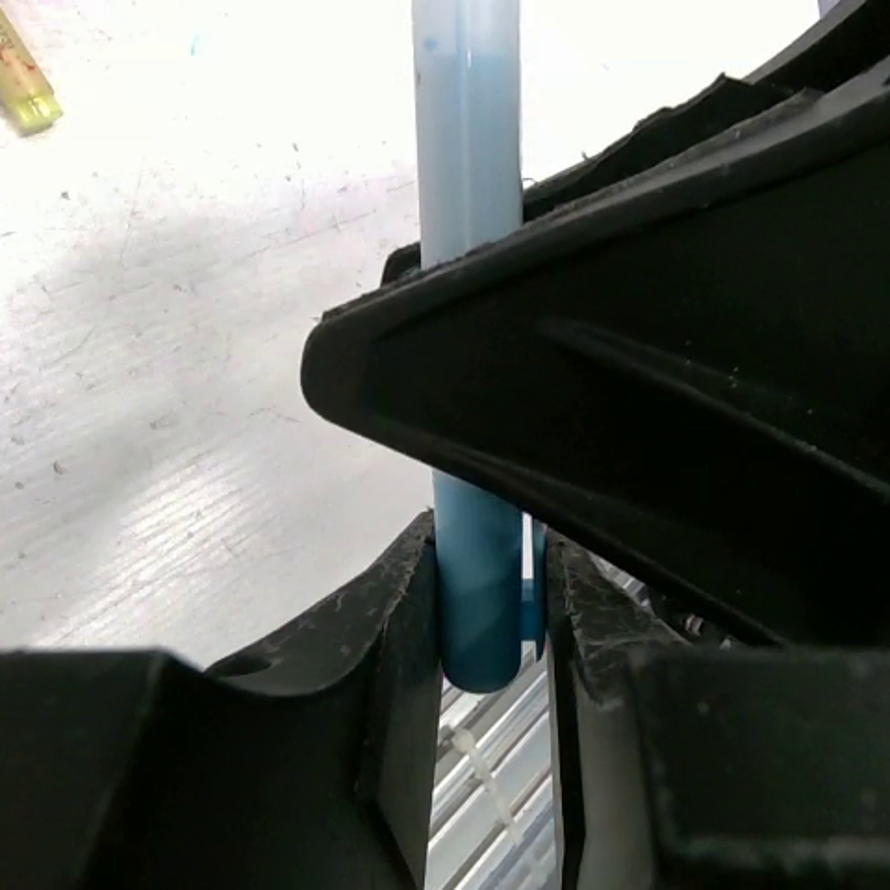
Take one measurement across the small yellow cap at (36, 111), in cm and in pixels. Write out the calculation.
Physical size ≈ 1.1 cm
Edge pixels: (15, 122), (57, 102)
Size in the image = sqrt((57 - 15)^2 + (122 - 102)^2) = 47 px
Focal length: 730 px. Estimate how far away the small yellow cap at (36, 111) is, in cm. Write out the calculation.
Distance = focal length * physical size / size in the image = 730 * 1.1 / 47 = 17.1 cm
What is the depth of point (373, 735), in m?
0.078
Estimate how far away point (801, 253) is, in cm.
7.3
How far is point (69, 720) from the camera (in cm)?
3.3
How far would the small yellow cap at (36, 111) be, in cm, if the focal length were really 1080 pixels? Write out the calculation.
Distance = focal length * physical size / size in the image = 1080 * 1.1 / 47 = 25.3 cm
